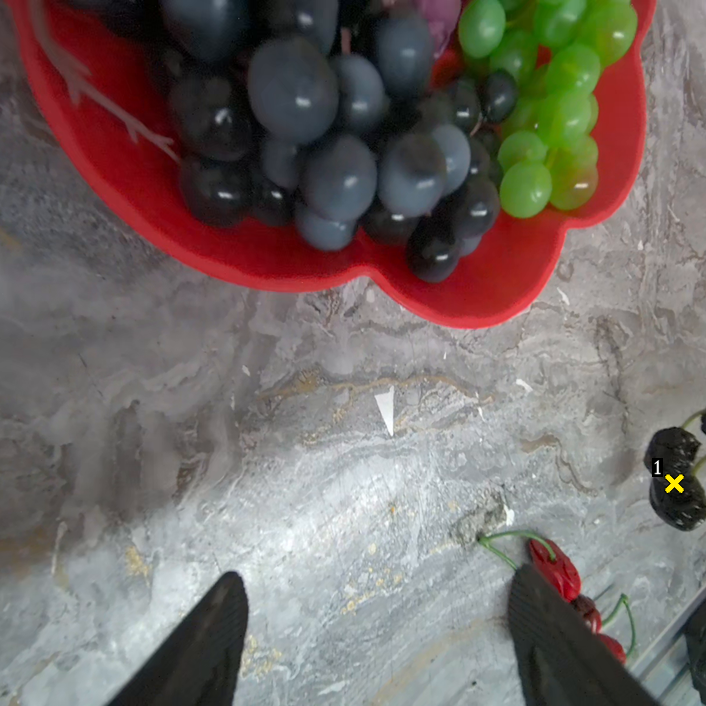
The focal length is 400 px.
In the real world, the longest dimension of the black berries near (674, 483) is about 5 cm.
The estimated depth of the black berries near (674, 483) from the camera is 21 cm.
